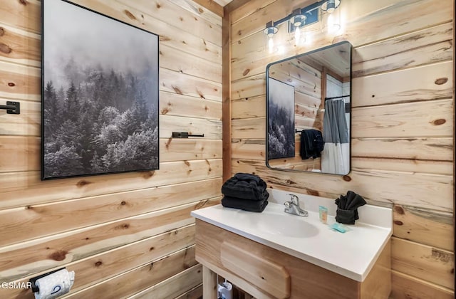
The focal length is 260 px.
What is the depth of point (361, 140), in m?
1.247
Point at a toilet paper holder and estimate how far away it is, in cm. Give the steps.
Pixel: (40, 276)
Endpoints: (31, 286), (64, 267)
Apparent size = √((64 − 31)² + (286 − 267)²) = 38 px
Physical size ≈ 15.6 cm
Distance = focal length × physical size / apparent size = 260 × 15.6 / 38 = 106.7 cm
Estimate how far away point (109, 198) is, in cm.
131.1
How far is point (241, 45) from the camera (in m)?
1.762
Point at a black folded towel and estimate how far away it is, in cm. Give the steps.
Pixel: (245, 187)
Endpoints: (221, 186), (265, 189)
Apparent size = √((265 − 221)² + (189 − 186)²) = 44 px
Physical size ≈ 24.2 cm
Distance = focal length × physical size / apparent size = 260 × 24.2 / 44 = 143.0 cm
